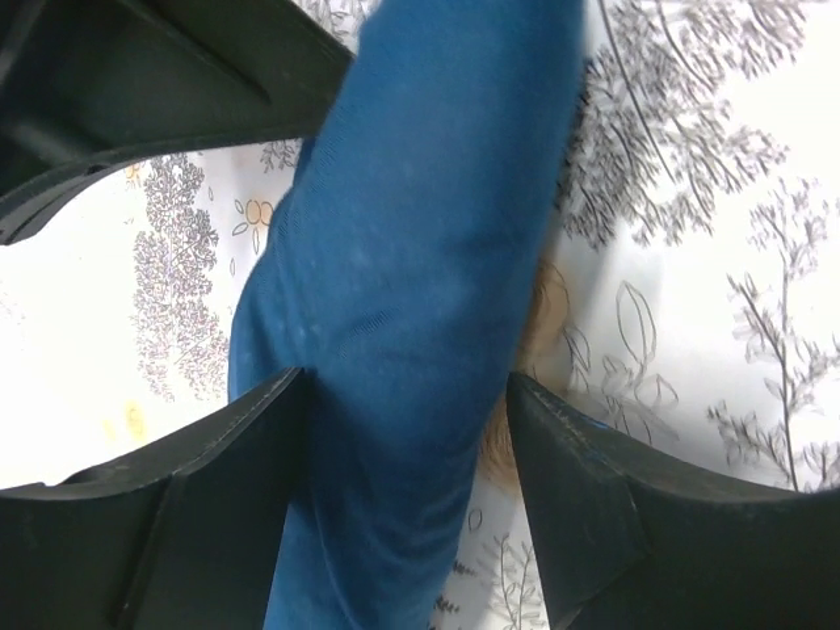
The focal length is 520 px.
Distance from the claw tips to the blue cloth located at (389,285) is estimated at 3.9 centimeters.
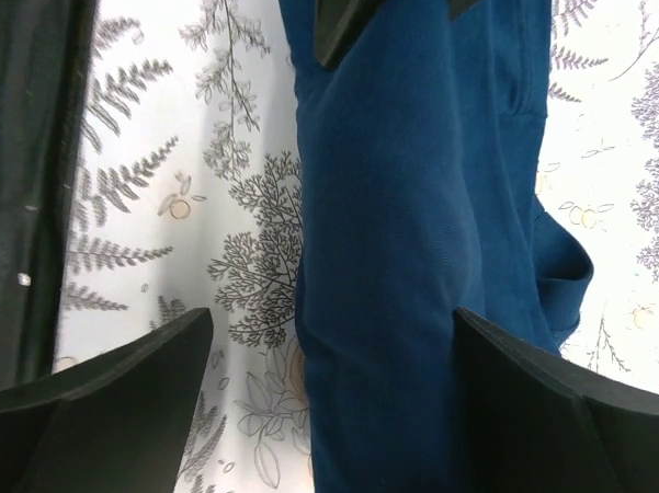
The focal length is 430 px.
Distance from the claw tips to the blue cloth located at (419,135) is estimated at 6.9 centimeters.
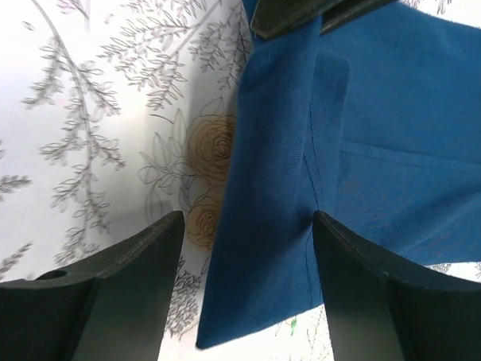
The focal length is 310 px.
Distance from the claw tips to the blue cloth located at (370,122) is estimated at 11.3 centimeters.
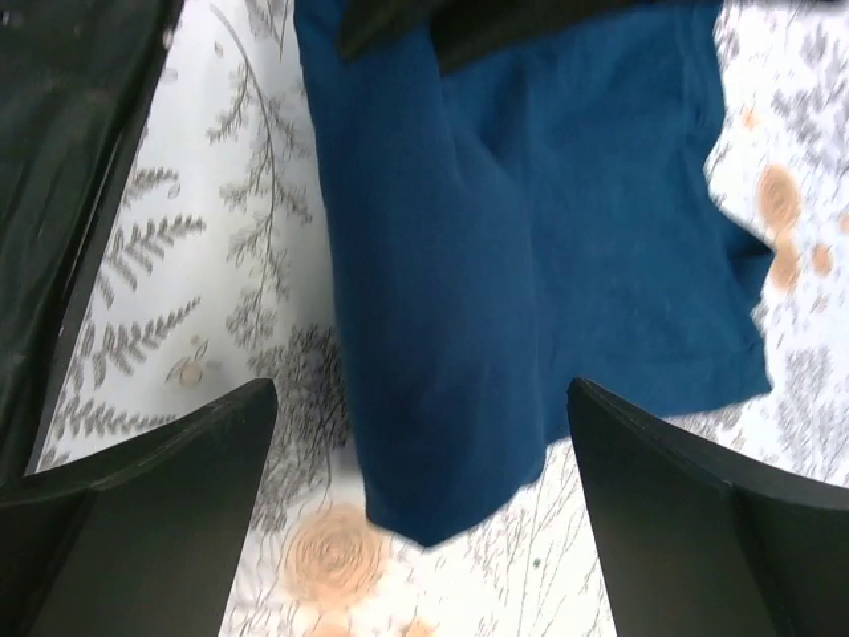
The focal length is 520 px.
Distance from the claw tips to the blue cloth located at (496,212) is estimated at 5.9 centimeters.
